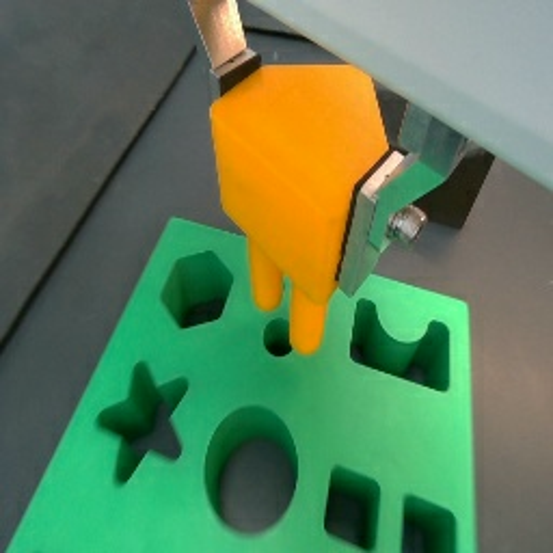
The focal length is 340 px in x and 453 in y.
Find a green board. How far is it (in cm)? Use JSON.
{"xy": [379, 420], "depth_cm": 19.6}
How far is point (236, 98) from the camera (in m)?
0.134
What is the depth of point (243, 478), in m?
0.231
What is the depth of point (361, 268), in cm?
12.4
